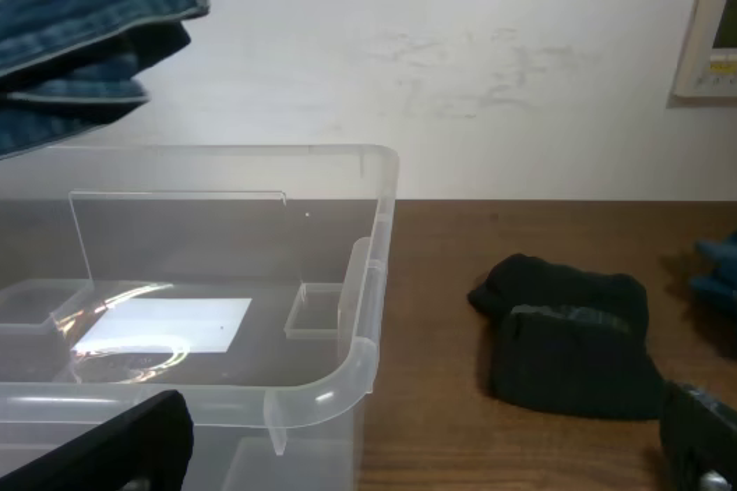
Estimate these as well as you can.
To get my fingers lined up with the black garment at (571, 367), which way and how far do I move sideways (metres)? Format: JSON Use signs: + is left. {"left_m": -0.112}
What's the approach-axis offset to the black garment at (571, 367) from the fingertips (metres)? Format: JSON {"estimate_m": 0.175}
